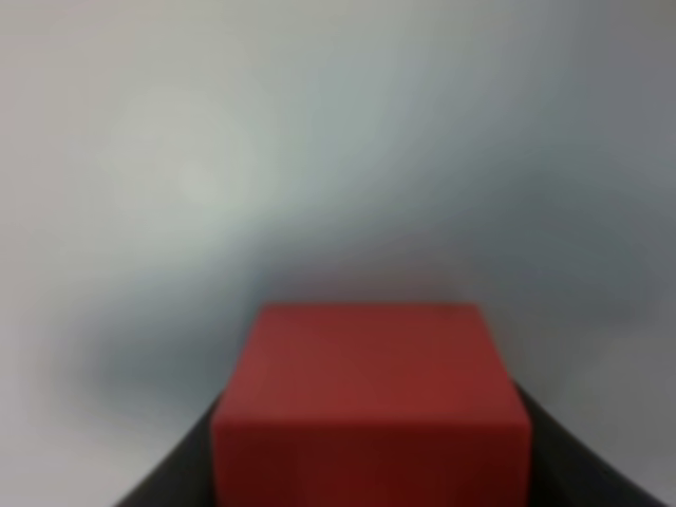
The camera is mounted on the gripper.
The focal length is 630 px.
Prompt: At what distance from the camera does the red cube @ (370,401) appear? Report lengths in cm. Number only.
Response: 9.1

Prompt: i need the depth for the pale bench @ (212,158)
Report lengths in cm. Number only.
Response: 11.1

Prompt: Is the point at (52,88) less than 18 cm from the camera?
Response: yes

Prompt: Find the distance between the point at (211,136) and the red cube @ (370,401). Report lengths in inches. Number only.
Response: 2.1

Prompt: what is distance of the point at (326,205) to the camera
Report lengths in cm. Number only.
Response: 11.3

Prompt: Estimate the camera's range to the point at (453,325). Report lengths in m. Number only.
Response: 0.112

